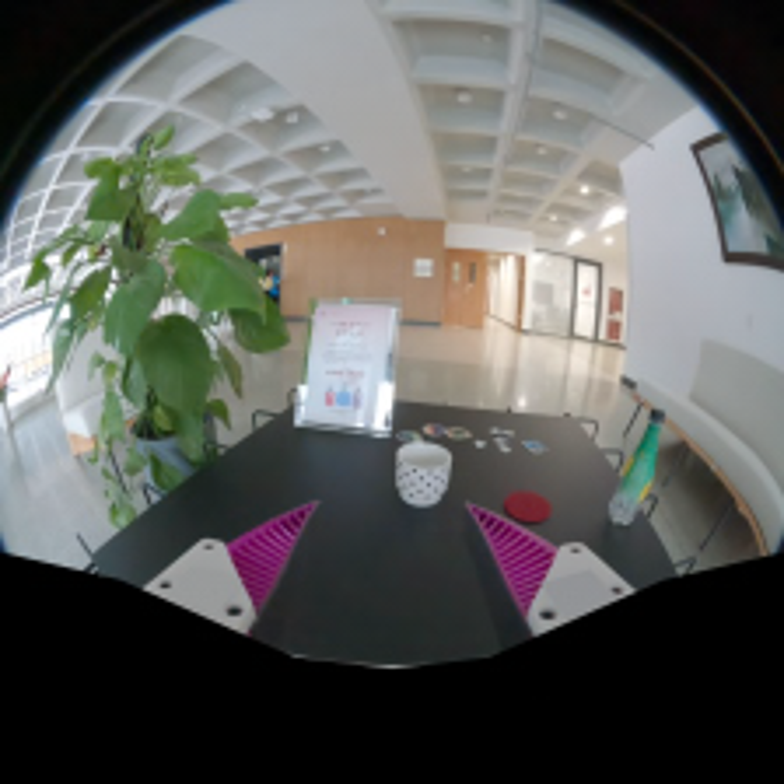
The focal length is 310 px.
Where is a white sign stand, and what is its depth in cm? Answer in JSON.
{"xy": [351, 365], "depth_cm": 74.8}
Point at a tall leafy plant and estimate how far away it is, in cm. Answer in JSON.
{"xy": [148, 309], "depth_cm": 38.4}
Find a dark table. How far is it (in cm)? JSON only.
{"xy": [334, 579], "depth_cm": 32.2}
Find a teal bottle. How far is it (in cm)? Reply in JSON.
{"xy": [638, 474], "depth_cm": 35.4}
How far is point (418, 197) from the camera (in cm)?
511.0
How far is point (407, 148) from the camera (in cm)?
308.4
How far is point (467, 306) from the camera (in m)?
6.98
